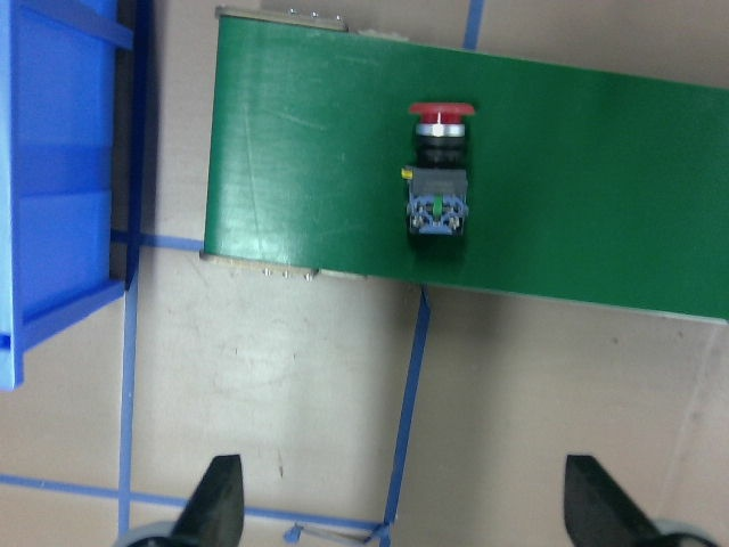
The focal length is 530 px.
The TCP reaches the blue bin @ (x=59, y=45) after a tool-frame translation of 198 mm to the left, 177 mm up and 174 mm forward.
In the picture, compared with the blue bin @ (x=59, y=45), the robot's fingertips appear lower.
